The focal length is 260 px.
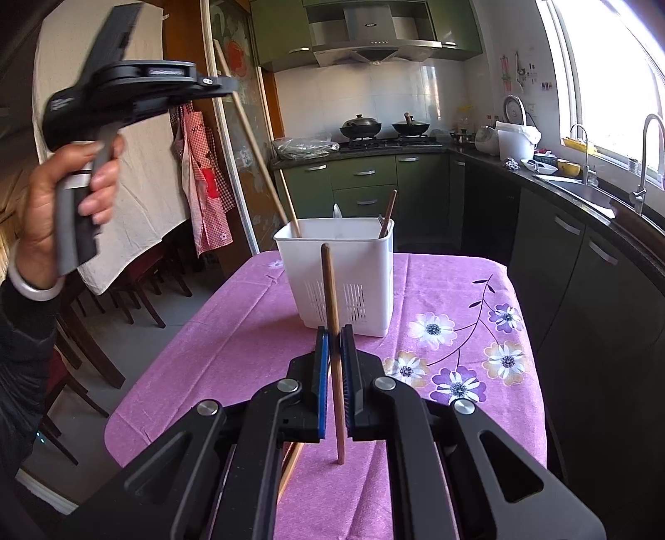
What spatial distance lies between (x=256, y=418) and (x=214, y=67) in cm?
145.4

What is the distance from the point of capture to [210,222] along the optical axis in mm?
1243

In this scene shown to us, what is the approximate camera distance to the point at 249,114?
1411 mm

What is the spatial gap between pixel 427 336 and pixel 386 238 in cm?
16.7

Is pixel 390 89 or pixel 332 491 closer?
pixel 332 491

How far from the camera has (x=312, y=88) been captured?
1.799 metres

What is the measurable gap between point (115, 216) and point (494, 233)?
69.53 inches

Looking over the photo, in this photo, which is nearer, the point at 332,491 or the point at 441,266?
the point at 332,491

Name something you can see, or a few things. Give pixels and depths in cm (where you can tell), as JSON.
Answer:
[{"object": "sink", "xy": [582, 187]}, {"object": "white handle", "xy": [338, 209]}, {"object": "chopstick", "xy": [389, 212]}, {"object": "pink tablecloth", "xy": [249, 353], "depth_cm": 36.7}]

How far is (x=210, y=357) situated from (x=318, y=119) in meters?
2.162

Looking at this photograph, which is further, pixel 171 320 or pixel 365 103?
pixel 365 103

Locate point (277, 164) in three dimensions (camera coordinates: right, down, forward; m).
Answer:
(-0.385, -0.795, 1.717)

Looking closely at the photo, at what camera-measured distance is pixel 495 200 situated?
105.0 centimetres

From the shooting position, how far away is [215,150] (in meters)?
1.148

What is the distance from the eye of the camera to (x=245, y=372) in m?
0.337

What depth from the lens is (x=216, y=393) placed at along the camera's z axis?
12.12 inches

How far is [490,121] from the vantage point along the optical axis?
1.446 meters

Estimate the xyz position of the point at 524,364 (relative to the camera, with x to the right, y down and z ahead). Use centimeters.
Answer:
(26.1, 12.1, 25.6)
